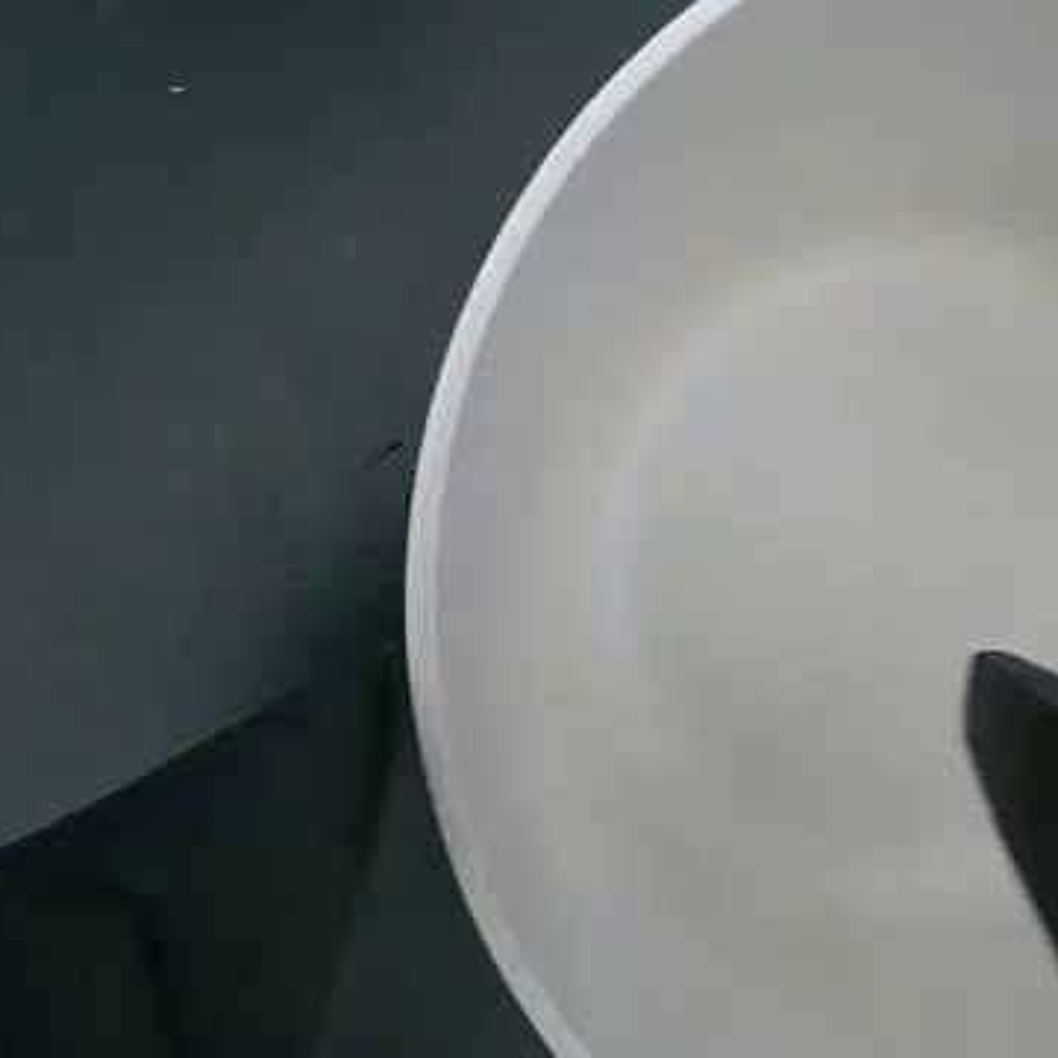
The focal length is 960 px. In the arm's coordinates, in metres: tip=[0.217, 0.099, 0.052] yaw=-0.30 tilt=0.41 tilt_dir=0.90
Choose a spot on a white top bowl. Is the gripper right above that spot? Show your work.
White top bowl: pixel (991, 339)
Where the gripper would land: (604, 656)
Gap right in the image ≈ 0.075 m
Gap up in the image ≈ 0.059 m
Image right, in the arm's axes = (cos(yaw), sin(yaw)) = (cos(-0.30), sin(-0.30)) = (0.955, -0.296)
Image up, in the arm's axes = (-sin(yaw), cos(yaw)) = (0.296, 0.955)
Move = gap right × image right + gap up × image up = 0.075 × (0.955, -0.296) + 0.059 × (0.296, 0.955) = (0.089, 0.034) m
Goal = tip + move = (0.217, 0.099) + (0.089, 0.034) = (0.306, 0.133) m
Distance to move = √(0.089² + 0.034²) = 0.095 m
Lined up (within 0.02 m)? 0.095 ≥ 0.02, so no
